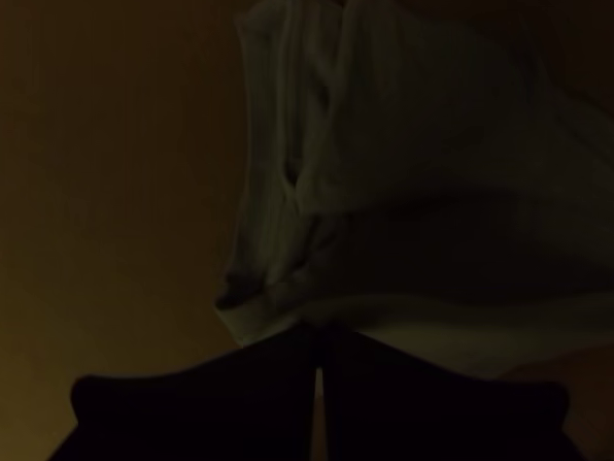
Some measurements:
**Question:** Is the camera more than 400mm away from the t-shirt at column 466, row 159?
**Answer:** No.

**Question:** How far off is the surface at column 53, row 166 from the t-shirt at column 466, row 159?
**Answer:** Around 267mm.

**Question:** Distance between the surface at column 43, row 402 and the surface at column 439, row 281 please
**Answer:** Around 300mm.

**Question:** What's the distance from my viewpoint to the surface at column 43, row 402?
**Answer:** Around 194mm.

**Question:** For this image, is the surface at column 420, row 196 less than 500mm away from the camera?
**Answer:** Yes.

